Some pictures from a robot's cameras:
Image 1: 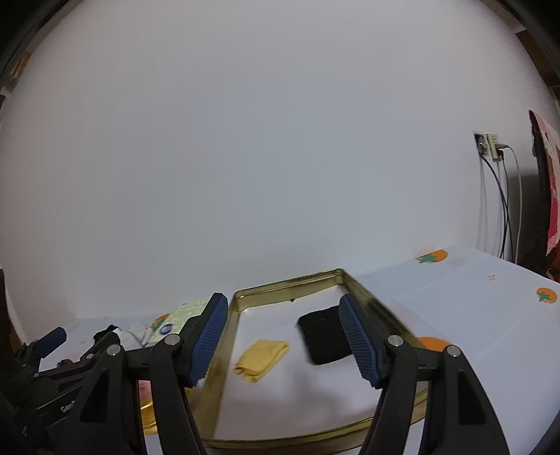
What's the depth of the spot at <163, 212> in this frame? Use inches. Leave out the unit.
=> 13.6
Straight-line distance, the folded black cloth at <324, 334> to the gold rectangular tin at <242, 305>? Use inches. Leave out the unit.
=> 5.8
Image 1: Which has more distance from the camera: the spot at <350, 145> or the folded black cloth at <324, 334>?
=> spot at <350, 145>
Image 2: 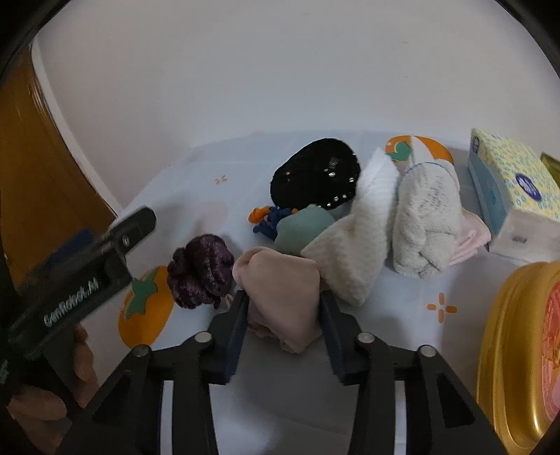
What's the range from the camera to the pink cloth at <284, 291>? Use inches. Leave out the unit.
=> 3.7
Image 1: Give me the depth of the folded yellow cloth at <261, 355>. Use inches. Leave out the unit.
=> 8.7
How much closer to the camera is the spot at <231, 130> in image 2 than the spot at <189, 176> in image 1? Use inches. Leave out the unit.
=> 2.2
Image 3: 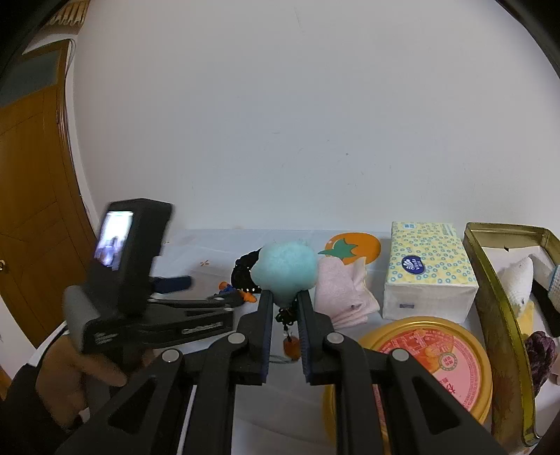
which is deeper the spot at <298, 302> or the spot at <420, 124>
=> spot at <420, 124>
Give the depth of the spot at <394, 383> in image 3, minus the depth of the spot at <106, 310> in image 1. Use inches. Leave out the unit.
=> -12.8
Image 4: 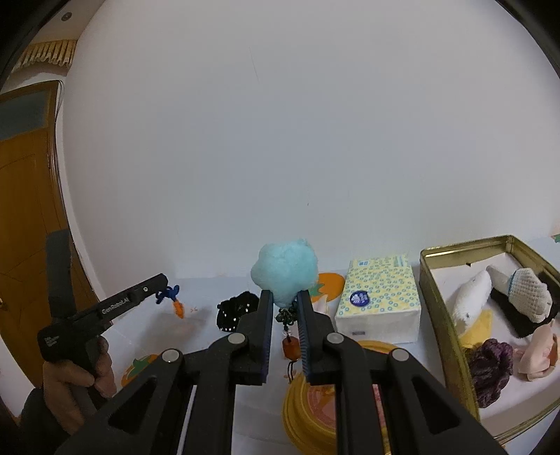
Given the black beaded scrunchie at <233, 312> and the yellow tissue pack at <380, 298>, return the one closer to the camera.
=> yellow tissue pack
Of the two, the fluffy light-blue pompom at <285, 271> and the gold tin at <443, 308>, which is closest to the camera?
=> fluffy light-blue pompom
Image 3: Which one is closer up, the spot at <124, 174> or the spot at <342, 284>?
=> spot at <342, 284>
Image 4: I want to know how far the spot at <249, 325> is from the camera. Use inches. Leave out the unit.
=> 3.7
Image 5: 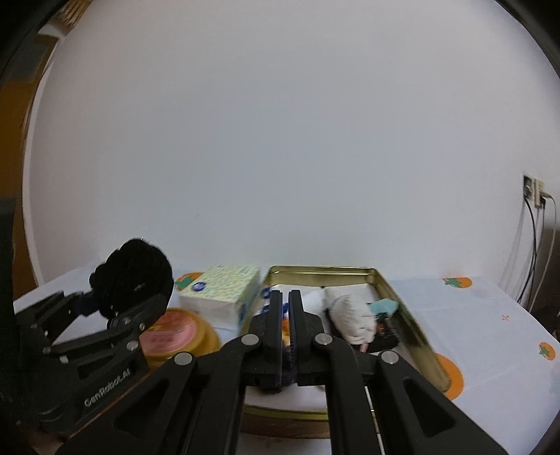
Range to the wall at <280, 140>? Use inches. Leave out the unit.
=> 16.0
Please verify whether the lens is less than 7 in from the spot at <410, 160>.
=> No.
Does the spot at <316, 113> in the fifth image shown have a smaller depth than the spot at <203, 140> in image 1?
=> No.
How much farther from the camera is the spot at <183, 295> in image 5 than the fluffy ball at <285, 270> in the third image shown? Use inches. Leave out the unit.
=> 7.1
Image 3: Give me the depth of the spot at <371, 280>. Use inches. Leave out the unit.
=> 9.1
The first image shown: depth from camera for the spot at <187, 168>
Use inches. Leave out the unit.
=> 13.1
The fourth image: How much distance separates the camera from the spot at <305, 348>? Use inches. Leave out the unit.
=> 3.2
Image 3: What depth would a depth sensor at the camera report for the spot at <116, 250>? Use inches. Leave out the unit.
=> 3.9
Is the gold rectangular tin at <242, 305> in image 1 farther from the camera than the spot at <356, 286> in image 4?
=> Yes.
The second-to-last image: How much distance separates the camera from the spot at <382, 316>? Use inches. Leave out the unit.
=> 6.6
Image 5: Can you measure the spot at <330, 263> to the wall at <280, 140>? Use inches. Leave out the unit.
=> 11.4
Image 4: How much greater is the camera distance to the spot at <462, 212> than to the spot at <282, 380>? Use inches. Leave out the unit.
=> 2.9
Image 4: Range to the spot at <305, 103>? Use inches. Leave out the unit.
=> 11.2
